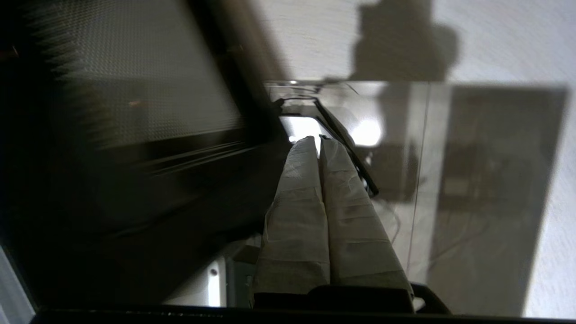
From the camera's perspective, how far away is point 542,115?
260 mm

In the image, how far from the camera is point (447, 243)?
12.55 inches

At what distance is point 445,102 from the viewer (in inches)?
11.03

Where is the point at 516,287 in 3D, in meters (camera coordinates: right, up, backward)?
(0.244, -0.133, -0.307)

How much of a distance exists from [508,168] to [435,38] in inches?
5.69

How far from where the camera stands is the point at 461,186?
0.978 ft

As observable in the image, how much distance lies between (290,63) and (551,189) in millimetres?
281

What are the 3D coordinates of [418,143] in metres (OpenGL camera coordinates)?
(0.134, 0.019, -0.299)

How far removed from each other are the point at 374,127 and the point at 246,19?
18.1cm

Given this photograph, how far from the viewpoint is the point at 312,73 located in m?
0.307

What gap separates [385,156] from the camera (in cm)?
31.4

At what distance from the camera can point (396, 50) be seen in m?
0.279

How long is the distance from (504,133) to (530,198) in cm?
7.0

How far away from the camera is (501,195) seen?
288 millimetres

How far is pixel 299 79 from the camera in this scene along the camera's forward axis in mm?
313

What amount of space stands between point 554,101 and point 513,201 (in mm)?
99

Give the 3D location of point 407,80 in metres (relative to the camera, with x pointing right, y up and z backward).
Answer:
(0.117, 0.080, -0.284)

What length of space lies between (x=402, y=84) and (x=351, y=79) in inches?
1.99
